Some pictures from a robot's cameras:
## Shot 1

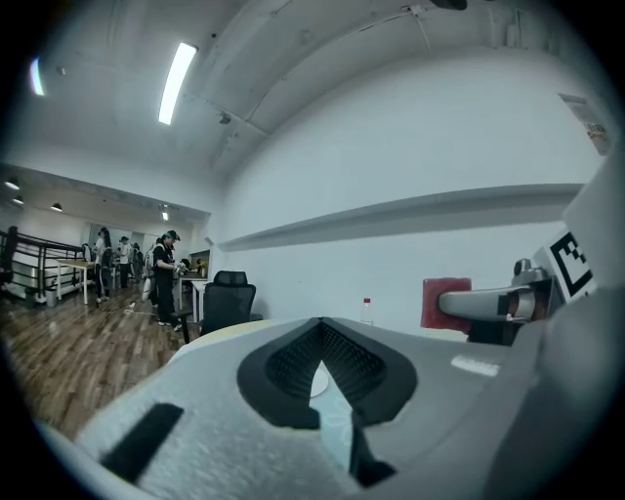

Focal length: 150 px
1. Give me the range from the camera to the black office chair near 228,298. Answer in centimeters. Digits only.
131
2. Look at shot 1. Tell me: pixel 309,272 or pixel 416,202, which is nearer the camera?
pixel 416,202
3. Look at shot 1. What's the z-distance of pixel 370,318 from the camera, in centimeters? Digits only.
63
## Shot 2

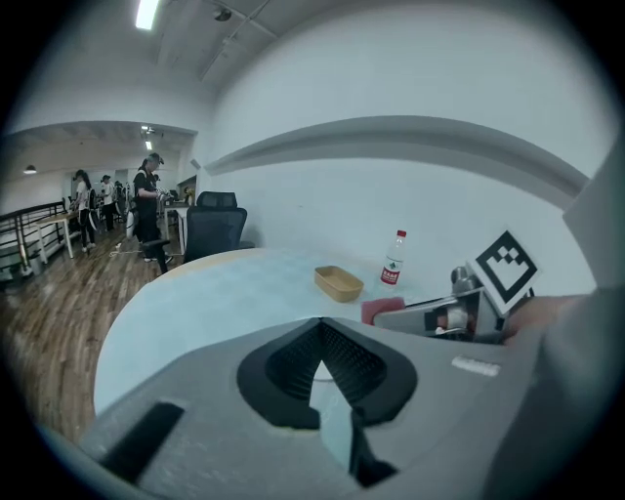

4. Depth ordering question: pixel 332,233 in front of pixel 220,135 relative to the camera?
Yes.
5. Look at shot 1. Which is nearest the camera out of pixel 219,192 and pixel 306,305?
pixel 306,305
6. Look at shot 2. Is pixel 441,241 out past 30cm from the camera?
Yes.
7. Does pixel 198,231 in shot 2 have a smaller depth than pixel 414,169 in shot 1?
No.
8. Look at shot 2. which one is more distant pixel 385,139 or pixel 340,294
pixel 385,139
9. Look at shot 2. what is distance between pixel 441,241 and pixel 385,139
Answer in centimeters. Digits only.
61
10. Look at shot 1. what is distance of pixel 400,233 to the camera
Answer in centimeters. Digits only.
83
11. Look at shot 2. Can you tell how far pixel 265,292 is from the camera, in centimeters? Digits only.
42
